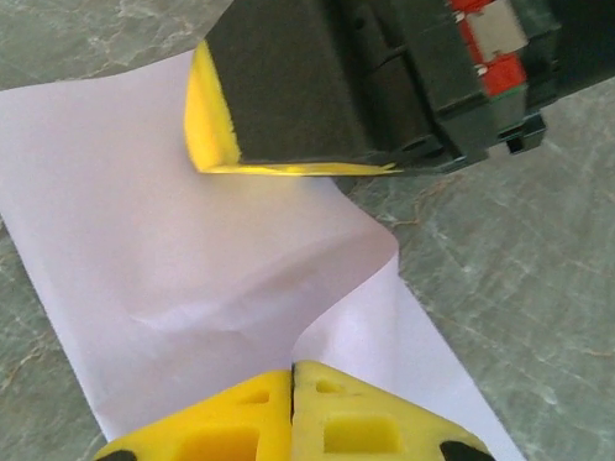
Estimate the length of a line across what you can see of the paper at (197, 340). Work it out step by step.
True size ≈ 10.1 cm
Opposite edges: (90, 405), (383, 228)
Apparent size = √((383 - 90)² + (405 - 228)²) = 342 px
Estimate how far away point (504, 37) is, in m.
0.078
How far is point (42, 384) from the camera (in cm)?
12.0
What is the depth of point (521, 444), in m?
0.142
